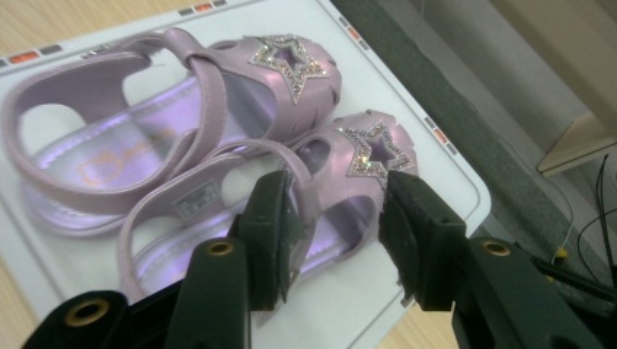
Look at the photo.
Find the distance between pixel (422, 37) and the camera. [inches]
58.6
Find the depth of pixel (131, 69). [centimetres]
13.9
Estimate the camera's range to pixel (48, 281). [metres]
0.139
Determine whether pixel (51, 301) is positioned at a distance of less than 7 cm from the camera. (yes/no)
No.
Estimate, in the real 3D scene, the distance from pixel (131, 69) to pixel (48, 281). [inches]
4.0
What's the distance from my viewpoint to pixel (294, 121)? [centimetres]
17.5
